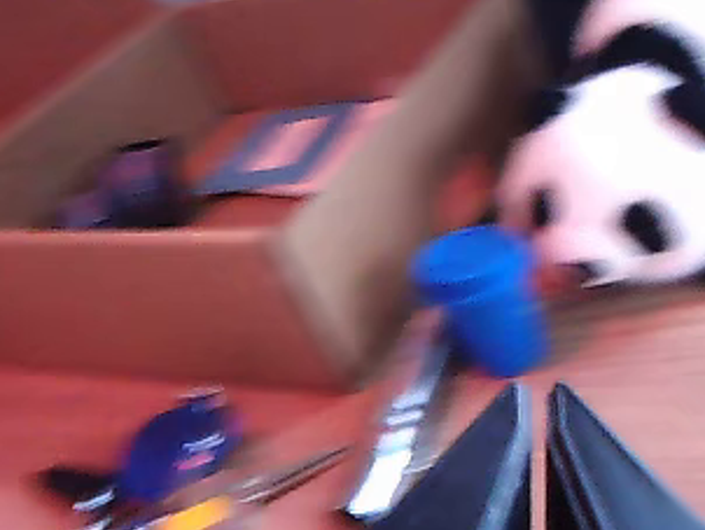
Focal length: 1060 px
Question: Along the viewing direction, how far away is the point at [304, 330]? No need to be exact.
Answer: The point at [304, 330] sits about 36 centimetres away.

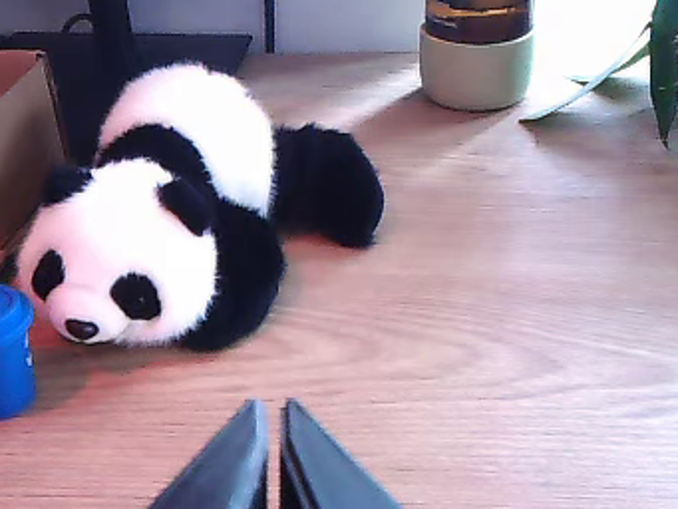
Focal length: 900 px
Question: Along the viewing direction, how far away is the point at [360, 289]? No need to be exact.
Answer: The point at [360, 289] sits about 40 centimetres away.

